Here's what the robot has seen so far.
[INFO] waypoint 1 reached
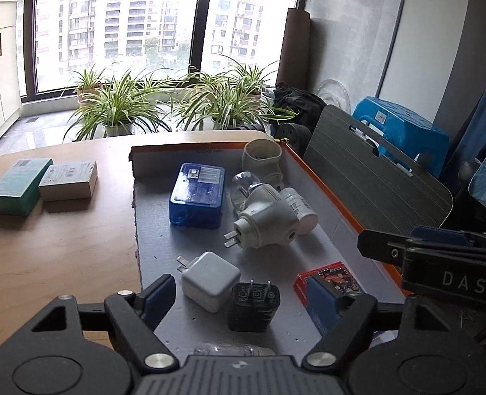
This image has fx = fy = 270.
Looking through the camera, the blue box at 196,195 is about 12 in away.
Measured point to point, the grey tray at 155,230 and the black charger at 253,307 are 6 in apart.
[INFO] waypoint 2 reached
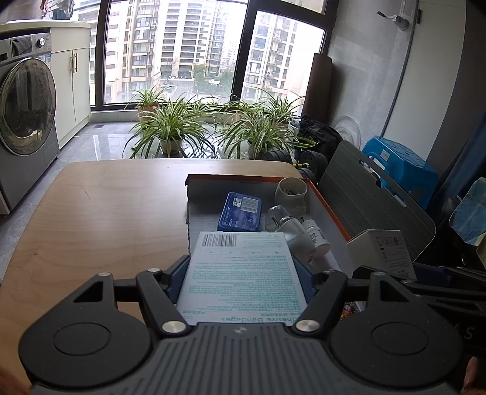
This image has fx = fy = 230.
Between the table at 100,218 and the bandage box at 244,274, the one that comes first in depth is the bandage box.
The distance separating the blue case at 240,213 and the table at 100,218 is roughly 9 in.
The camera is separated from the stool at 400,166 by 25 in.
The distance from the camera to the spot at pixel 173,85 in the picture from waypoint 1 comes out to 66 in.
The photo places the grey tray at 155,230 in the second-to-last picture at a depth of 11 in.
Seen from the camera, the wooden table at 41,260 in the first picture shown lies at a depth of 9 in.
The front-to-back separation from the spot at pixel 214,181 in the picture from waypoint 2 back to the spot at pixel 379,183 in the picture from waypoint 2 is 13 in.
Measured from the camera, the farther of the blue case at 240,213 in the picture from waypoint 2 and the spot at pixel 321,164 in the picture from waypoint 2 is the spot at pixel 321,164 in the picture from waypoint 2.
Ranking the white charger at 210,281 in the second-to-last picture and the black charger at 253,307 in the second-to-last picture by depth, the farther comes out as the white charger.
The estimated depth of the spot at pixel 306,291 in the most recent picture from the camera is 4 in.
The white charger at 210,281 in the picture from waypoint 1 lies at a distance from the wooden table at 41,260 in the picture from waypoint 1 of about 7 in.
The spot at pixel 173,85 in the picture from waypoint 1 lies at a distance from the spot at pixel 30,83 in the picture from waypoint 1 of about 41 in.
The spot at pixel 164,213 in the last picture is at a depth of 14 in.
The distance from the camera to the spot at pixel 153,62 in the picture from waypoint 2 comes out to 56 in.
